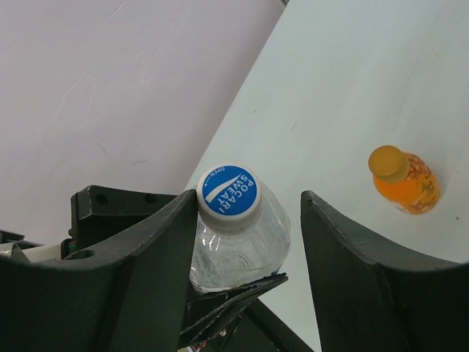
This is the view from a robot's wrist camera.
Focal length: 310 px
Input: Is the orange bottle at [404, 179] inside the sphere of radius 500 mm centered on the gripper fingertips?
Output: yes
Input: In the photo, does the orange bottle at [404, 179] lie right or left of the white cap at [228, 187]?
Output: right
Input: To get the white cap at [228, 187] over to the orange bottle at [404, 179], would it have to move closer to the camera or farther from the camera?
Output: farther
